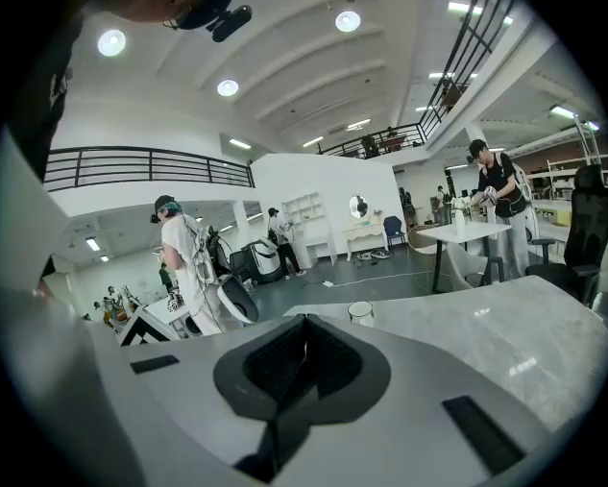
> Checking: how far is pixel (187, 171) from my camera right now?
~2638 mm
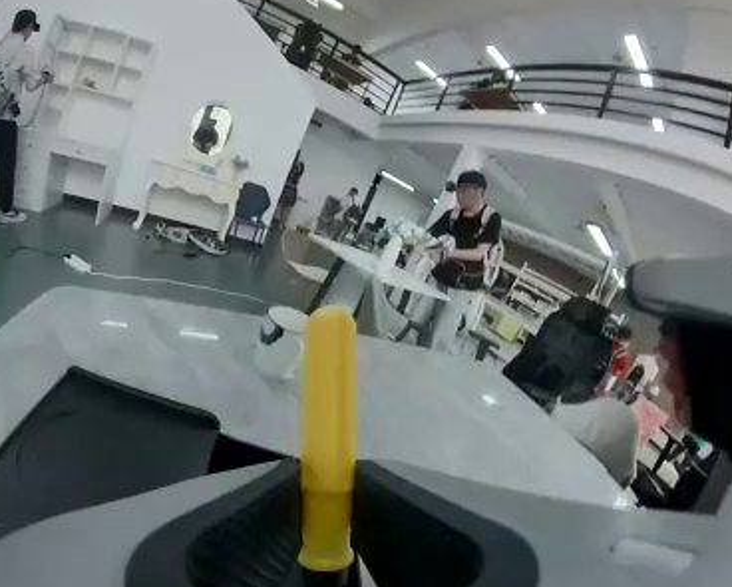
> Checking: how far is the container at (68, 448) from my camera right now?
~125 mm
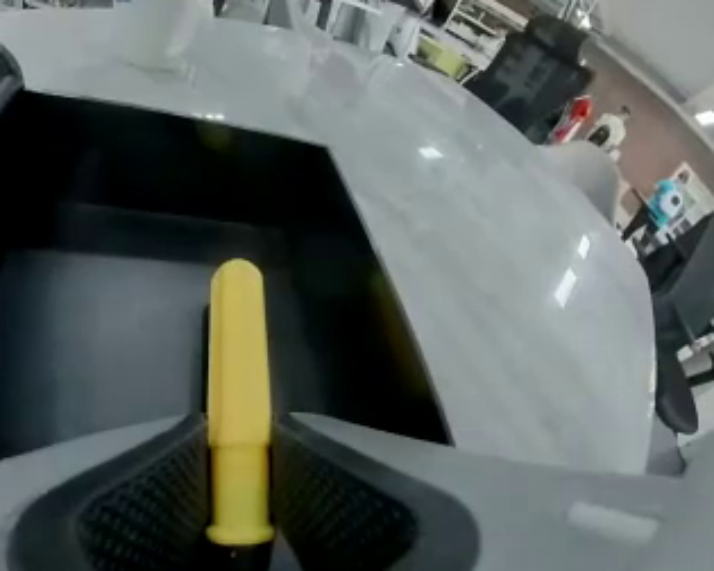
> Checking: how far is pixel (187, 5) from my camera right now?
~186 mm
